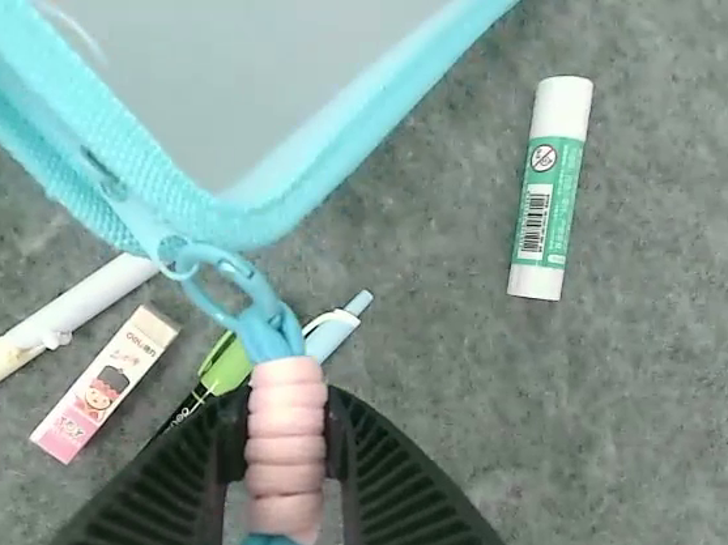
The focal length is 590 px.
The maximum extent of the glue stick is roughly 3 inches.
